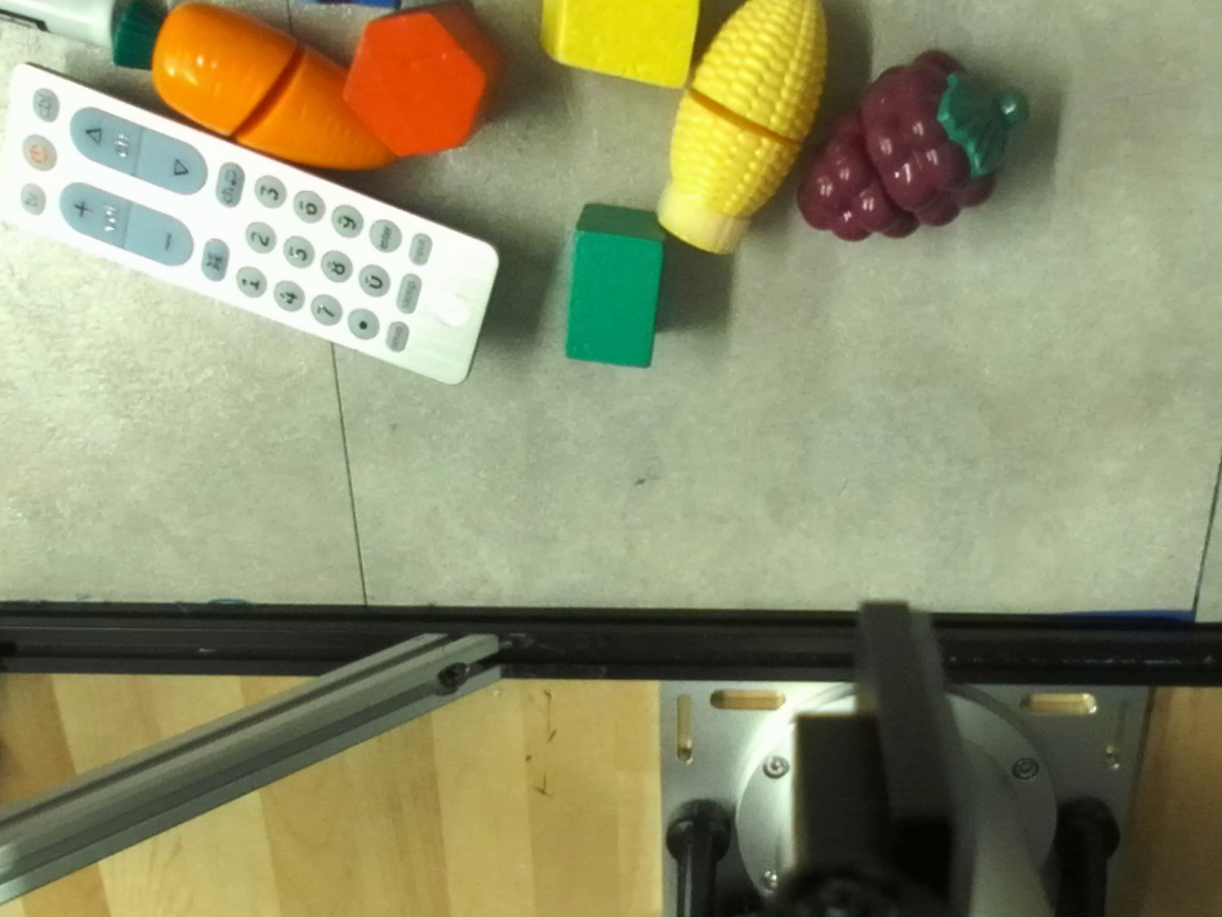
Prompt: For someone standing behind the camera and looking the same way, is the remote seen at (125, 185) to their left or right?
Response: Left

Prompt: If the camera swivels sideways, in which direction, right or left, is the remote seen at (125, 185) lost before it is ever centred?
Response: Right

